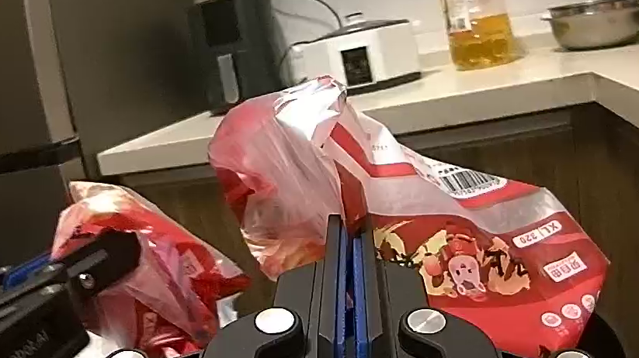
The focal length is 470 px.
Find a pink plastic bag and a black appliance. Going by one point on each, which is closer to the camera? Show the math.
Pink plastic bag: pixel (501, 257), depth ≈ 12.8 cm
Black appliance: pixel (238, 47), depth ≈ 115.8 cm
Depths: 12.8 < 115.8
Closer: pink plastic bag
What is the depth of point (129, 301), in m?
0.16
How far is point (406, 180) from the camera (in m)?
0.14
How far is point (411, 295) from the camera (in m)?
0.10
